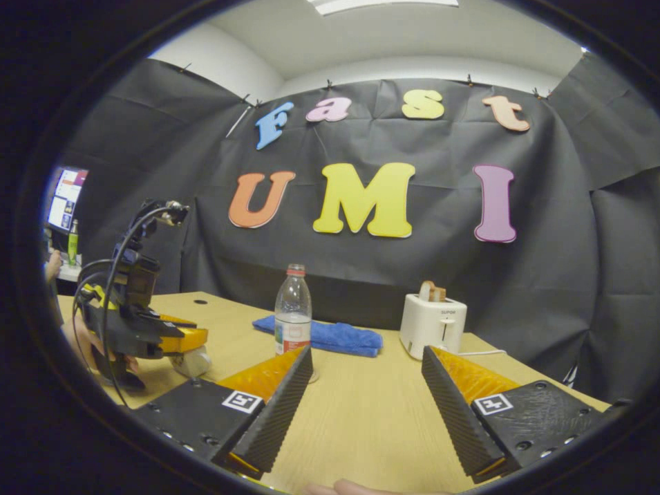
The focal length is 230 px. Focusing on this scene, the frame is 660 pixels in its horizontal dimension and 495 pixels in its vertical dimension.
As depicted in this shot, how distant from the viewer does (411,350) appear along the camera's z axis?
45.0 cm

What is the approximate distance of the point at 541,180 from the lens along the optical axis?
44.9 cm

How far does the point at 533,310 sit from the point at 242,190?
1.327 m

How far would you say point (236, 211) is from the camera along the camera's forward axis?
0.994 m

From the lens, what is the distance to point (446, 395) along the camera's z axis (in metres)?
0.075

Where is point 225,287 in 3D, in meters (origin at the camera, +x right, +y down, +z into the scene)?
(-0.502, 0.208, 0.956)

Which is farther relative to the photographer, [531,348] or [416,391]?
[531,348]

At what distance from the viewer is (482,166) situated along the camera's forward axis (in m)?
0.550

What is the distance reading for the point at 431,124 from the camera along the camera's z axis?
70.4 cm

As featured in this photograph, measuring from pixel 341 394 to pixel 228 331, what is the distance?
1.209 feet

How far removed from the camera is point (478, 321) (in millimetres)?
570

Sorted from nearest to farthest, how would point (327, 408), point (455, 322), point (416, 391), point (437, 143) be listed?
1. point (327, 408)
2. point (416, 391)
3. point (455, 322)
4. point (437, 143)

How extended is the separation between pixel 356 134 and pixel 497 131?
1.925ft

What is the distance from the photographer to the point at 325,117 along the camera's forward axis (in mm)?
930

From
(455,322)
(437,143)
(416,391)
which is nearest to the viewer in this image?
(416,391)

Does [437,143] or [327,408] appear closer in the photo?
[327,408]

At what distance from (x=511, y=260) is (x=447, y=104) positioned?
0.796m

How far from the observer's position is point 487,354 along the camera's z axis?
0.403 m

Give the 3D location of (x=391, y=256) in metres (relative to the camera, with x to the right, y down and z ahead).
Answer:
(0.196, 0.031, 0.691)

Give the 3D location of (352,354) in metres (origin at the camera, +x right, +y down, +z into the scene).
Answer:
(0.044, 0.286, 0.470)

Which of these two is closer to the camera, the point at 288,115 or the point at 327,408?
the point at 327,408

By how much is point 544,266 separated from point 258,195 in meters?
1.162

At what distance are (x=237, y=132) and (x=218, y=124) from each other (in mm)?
183
